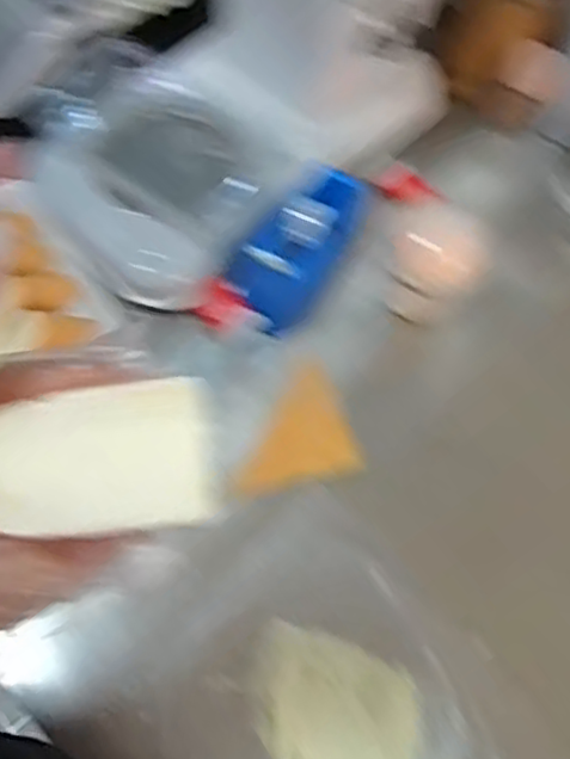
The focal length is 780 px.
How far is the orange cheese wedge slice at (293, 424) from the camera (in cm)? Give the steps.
Opposite edges: (231, 483), (361, 451)
Real size ≈ 10.9 cm
Apparent size = √((361 - 231)² + (483 - 451)²) = 134 px
Depth = focal length × real size / apparent size = 780 × 10.9 / 134 = 63.4 cm
